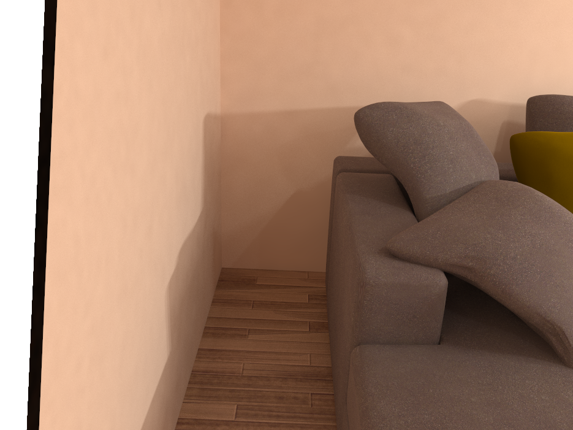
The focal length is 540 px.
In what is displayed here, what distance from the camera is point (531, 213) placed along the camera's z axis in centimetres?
171

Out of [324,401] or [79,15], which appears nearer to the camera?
[79,15]

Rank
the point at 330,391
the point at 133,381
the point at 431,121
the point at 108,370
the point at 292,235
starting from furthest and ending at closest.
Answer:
the point at 292,235
the point at 330,391
the point at 431,121
the point at 133,381
the point at 108,370

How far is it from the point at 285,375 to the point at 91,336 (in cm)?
132

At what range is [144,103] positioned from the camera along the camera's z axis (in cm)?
139

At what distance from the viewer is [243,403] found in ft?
6.93

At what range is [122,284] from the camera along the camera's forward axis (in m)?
1.27

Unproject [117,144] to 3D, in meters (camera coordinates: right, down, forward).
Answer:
(-0.37, -0.15, 1.19)

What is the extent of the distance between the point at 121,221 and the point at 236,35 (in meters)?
1.69

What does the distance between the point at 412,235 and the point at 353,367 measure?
0.42 metres

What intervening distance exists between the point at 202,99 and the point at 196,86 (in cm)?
15

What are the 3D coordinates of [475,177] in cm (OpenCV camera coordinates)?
(71, -14, 203)

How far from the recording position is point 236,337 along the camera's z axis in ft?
8.25

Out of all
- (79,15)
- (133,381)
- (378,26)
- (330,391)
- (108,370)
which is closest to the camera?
(79,15)

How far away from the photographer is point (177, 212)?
1.85 m

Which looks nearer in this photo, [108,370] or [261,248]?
[108,370]

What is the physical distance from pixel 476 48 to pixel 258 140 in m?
1.18

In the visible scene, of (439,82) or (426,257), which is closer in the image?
(426,257)

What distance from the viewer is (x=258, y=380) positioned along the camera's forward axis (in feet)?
7.34

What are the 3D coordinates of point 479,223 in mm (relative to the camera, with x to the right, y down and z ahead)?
(584, 26, 1647)

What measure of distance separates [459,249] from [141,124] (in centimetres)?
94

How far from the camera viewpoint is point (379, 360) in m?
1.51

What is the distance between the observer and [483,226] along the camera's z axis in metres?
1.63
